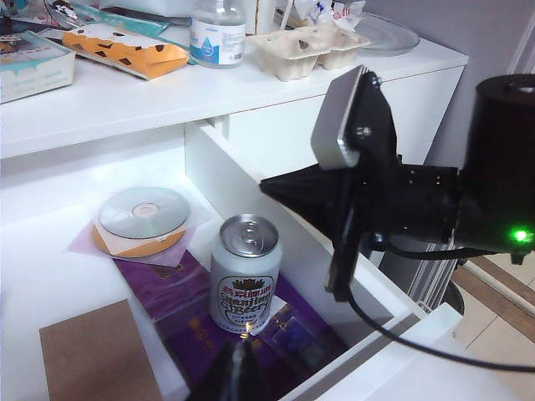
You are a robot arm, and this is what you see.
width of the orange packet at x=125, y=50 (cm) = 5.3
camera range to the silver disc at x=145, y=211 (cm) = 54.0
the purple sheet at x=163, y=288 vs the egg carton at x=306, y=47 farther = egg carton
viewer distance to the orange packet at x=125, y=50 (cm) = 50.6
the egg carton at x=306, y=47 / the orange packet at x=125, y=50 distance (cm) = 27.6
